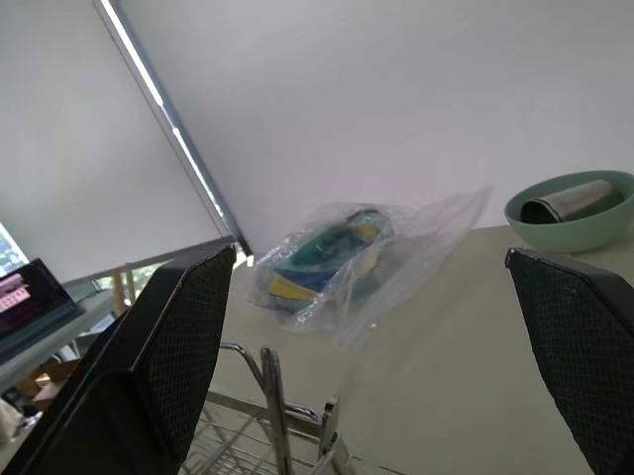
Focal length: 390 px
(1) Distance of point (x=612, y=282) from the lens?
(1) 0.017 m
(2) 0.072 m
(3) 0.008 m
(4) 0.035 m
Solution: 2
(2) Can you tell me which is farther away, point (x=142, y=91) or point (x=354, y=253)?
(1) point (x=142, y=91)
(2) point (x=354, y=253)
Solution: 1
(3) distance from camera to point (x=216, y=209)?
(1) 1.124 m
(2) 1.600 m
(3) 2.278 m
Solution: 1
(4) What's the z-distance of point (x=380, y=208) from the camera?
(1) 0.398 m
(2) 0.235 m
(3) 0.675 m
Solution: 3
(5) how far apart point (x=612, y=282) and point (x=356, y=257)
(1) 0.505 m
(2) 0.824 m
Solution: 1
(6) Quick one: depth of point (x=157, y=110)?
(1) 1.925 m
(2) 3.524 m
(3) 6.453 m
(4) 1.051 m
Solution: 4
